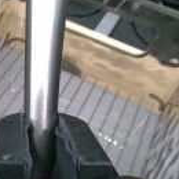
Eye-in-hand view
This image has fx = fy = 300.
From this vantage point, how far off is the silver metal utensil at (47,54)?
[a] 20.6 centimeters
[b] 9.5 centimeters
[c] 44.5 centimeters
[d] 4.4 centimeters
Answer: [b] 9.5 centimeters
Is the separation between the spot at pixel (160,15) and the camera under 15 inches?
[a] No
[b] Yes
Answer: [b] Yes
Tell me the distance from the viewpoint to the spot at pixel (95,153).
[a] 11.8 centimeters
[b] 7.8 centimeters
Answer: [b] 7.8 centimeters
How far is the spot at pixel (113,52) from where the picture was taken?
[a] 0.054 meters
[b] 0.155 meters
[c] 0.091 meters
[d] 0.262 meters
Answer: [d] 0.262 meters
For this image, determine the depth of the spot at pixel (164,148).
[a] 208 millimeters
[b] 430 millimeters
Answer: [a] 208 millimeters
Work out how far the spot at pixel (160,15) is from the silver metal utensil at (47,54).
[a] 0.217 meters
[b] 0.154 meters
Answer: [b] 0.154 meters
